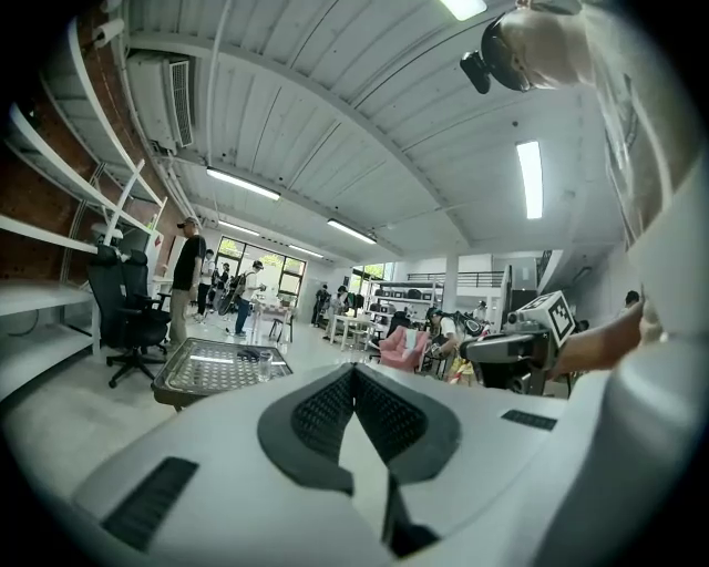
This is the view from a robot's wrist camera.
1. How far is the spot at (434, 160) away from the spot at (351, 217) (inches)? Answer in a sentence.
Taking depth into account, the spot at (434, 160) and the spot at (351, 217) are 81.1 inches apart.
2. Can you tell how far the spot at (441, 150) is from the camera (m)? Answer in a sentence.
The distance between the lens and the spot at (441, 150) is 1.472 meters.
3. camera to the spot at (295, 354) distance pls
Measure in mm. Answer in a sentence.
In this image, the depth of the spot at (295, 354) is roughly 2909 millimeters.
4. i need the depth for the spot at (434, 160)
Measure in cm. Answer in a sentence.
The range from the camera to the spot at (434, 160) is 163.4 centimeters.
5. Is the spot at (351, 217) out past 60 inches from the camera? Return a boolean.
true
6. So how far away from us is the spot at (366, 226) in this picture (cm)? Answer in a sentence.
The spot at (366, 226) appears at a camera distance of 370.4 centimeters.
